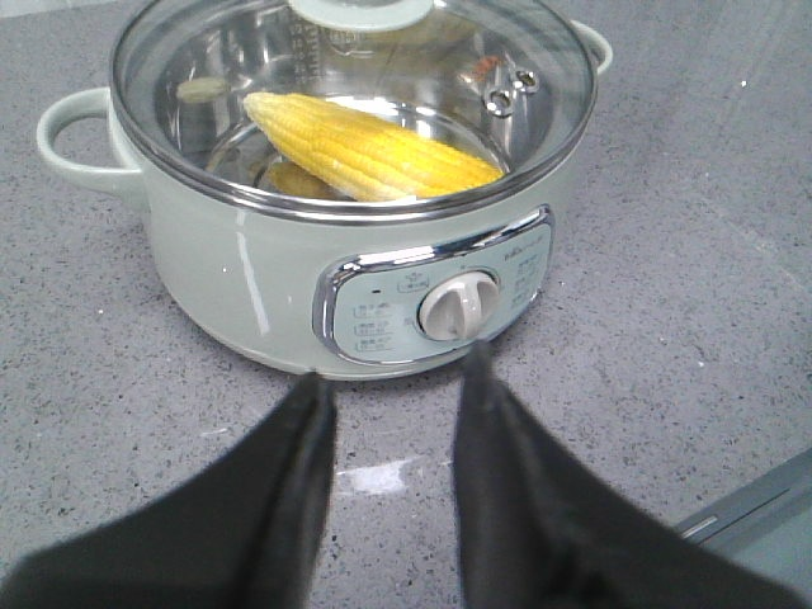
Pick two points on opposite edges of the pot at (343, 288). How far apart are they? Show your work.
Actual size ≈ 21.7 cm
Edge pixels: (93, 189), (570, 189)
Size in pixels = 570 - 93 = 477 px
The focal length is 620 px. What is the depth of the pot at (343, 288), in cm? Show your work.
Depth = focal length × actual size / size in pixels = 620 × 21.7 / 477 = 28.2 cm
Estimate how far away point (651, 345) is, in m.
0.376
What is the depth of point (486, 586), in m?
0.093
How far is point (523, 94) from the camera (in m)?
0.346
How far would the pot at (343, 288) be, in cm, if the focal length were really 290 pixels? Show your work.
Depth = focal length × actual size / size in pixels = 290 × 21.7 / 477 = 13.2 cm
